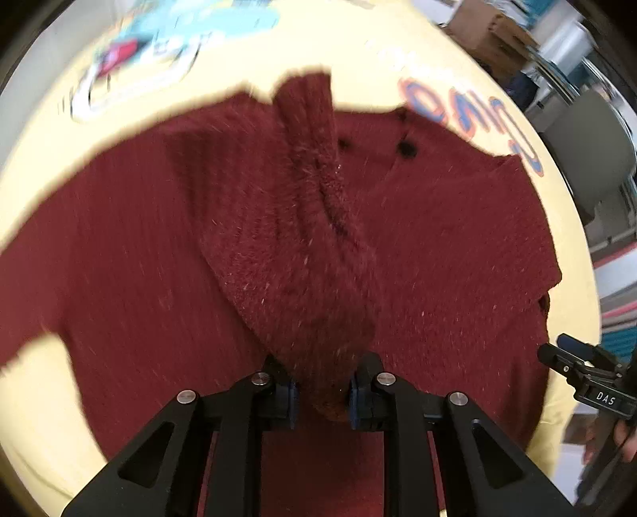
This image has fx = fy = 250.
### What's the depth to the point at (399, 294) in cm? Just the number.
17.5

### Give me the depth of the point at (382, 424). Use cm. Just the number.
7.0

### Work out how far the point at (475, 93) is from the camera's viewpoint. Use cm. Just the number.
32.1

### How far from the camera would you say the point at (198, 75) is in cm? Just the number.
21.1

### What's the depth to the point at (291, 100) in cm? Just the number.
18.9

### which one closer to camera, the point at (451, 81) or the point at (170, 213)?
point at (170, 213)

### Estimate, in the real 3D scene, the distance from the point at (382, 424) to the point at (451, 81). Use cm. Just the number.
51.3

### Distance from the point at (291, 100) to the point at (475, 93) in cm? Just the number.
41.0

